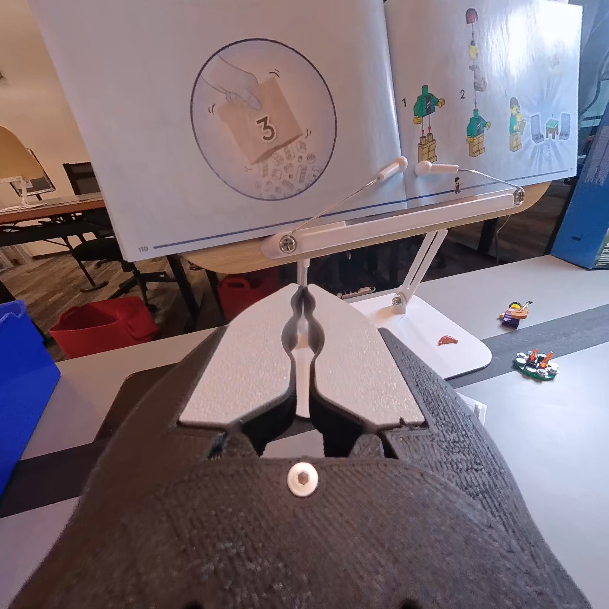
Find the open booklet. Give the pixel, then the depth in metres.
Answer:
(197,115), 0.142 metres

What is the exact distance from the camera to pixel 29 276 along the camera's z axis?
3199 millimetres

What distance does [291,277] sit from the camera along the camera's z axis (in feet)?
7.170

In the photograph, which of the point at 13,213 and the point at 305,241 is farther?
the point at 13,213

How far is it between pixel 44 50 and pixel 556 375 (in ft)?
16.258

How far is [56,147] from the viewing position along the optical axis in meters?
3.222

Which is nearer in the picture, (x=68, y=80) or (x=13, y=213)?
(x=68, y=80)

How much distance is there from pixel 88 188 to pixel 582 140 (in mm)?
2734

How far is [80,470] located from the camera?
8.53 inches

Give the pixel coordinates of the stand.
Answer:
[379,227]

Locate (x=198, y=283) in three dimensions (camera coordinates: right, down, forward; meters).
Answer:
(-0.991, -0.197, 2.387)

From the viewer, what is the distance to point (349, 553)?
0.135ft

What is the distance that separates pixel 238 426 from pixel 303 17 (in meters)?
0.209

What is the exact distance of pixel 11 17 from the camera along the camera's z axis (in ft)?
8.794

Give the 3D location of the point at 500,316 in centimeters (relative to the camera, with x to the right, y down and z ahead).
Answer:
(24.8, 1.5, 32.3)

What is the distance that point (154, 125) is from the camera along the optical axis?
138mm

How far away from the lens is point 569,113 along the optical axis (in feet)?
0.720

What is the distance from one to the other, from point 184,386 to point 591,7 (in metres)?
0.701

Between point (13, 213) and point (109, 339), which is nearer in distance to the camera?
point (13, 213)
